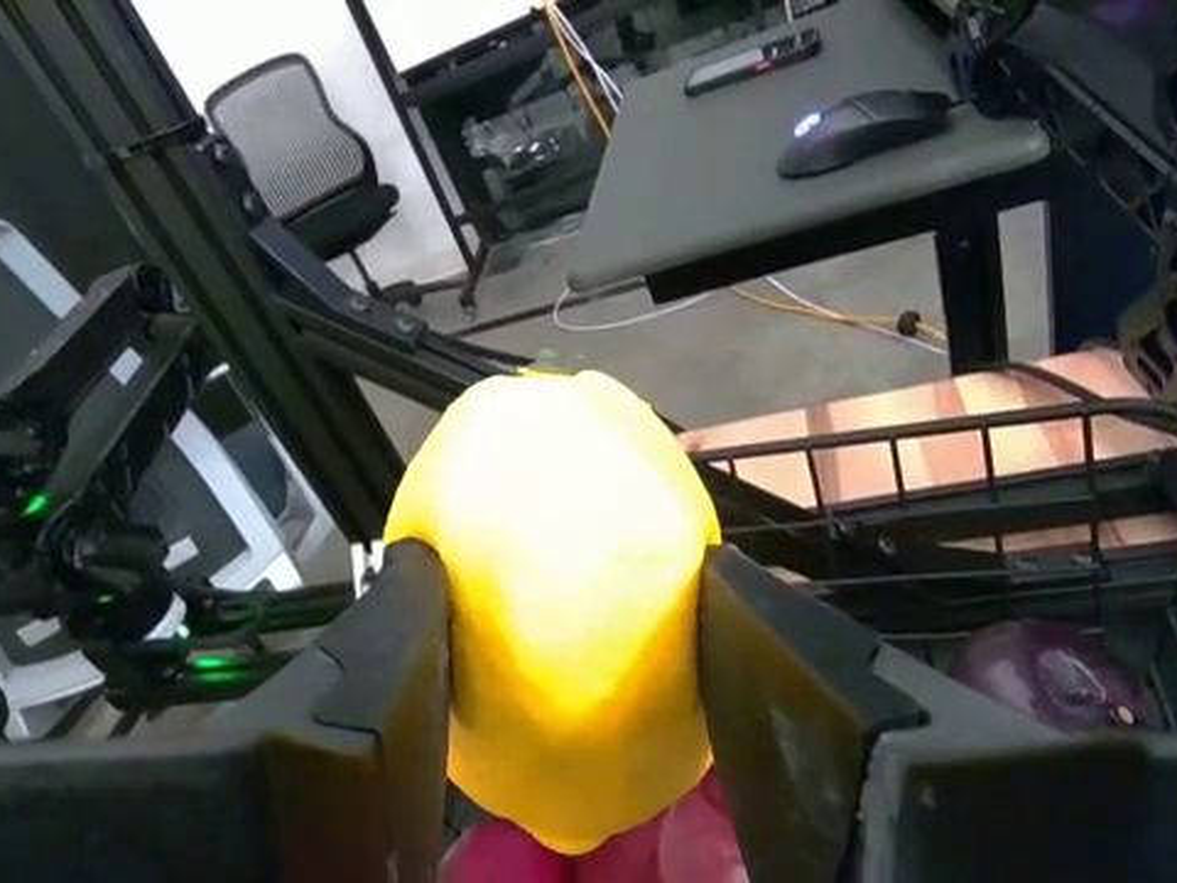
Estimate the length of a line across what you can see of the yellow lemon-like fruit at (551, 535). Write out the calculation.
Physical span ~ 6.3 cm
Edge pixels: (508, 376), (632, 828)
Span in pixels = sqrt((632 - 508)**2 + (828 - 376)**2) = 469 px
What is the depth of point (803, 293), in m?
2.124
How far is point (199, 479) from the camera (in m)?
1.165
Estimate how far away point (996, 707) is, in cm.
6.3
